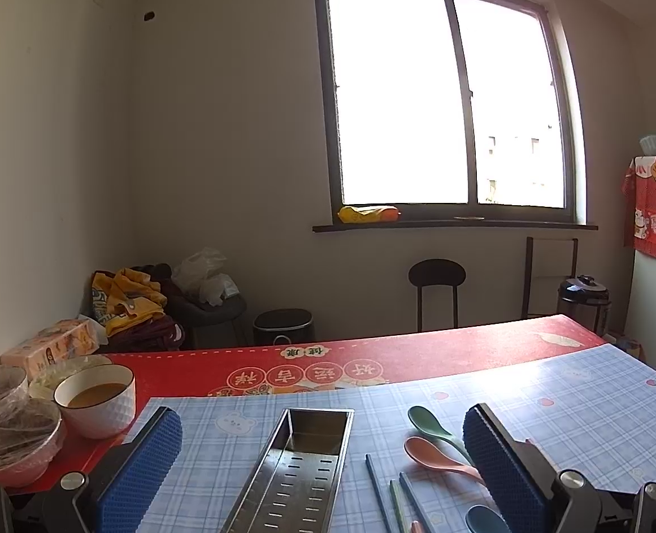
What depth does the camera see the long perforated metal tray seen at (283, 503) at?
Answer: 31.2 cm from the camera.
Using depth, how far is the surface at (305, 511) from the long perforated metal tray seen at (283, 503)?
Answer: Somewhere around 2.8 cm.
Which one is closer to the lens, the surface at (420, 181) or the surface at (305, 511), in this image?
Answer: That would be the surface at (305, 511).
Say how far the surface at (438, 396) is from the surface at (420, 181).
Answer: 125.0 cm
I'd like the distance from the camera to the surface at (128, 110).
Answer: The depth is 126.8 cm.
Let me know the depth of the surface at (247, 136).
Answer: That's 135.5 cm.
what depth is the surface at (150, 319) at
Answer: 88.6 cm.
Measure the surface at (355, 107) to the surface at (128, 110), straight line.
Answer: It comes to 102.8 cm.
